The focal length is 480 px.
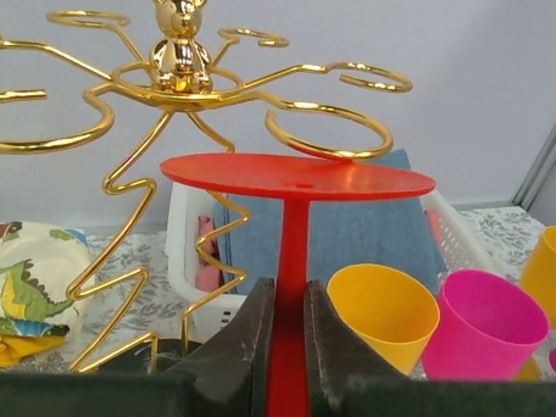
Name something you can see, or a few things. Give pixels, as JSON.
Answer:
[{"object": "gold wire wine glass rack", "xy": [166, 85]}]

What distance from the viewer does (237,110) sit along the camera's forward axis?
1.994ft

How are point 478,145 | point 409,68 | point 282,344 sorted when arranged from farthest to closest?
point 478,145 > point 409,68 > point 282,344

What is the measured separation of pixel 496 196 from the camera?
928 mm

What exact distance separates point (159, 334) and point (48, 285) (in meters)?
0.114

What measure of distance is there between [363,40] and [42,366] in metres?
0.523

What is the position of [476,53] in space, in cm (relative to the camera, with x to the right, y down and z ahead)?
(29.5, -23.2, 70.3)

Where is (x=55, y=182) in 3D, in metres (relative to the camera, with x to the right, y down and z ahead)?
(-0.264, -0.031, 0.573)

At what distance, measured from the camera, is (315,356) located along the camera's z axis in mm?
87

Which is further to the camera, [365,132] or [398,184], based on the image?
[365,132]

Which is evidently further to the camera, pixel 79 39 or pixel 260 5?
pixel 260 5

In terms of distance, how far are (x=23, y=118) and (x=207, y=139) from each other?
0.207 metres

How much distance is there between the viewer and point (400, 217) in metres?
0.550

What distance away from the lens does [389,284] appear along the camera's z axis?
14.50 inches

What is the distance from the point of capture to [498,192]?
0.919m

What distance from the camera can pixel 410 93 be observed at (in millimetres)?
699

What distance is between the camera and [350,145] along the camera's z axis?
2.331 ft

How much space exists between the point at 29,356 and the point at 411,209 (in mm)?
425
